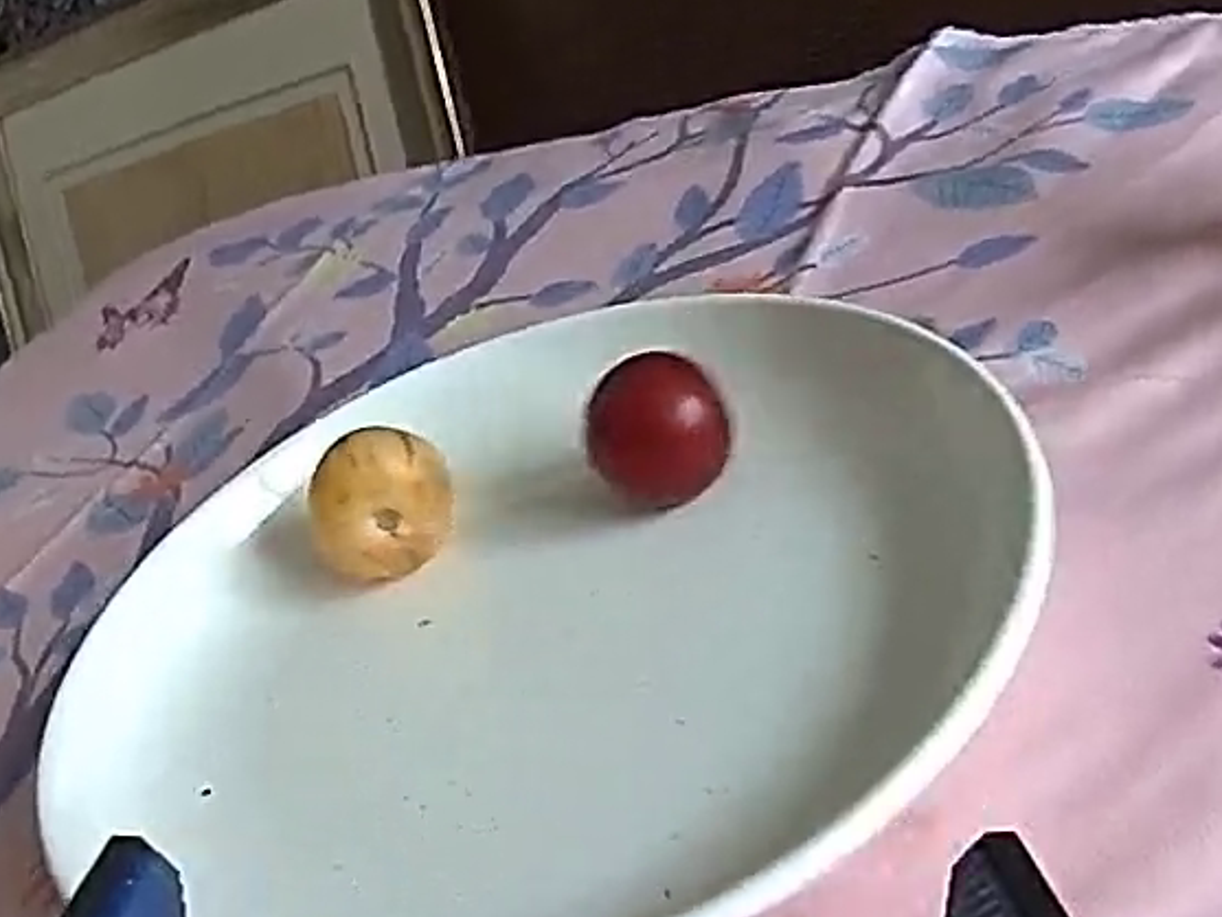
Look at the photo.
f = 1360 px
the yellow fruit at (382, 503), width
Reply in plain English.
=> For the yellow fruit at (382, 503), the width is 4.2cm.
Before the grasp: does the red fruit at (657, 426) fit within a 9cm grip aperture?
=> yes
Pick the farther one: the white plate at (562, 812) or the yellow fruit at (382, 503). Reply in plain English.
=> Ranking the white plate at (562, 812) and the yellow fruit at (382, 503) by depth, the farther comes out as the yellow fruit.
